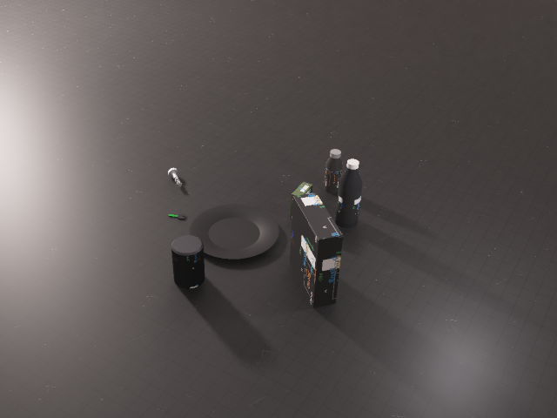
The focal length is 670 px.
> Tell me how far into the scene the spot at (334, 151) sits, measured from the camera.
1.87 metres
> Tell me how far into the scene the spot at (117, 53) sits, measured from the camera.
2.68 metres
> Tell me how far into the scene the can at (188, 261) sits, measured from the camera.
1.53 metres
> Tell me how far into the scene the box at (315, 249) sits, measured from the camera.
1.45 metres
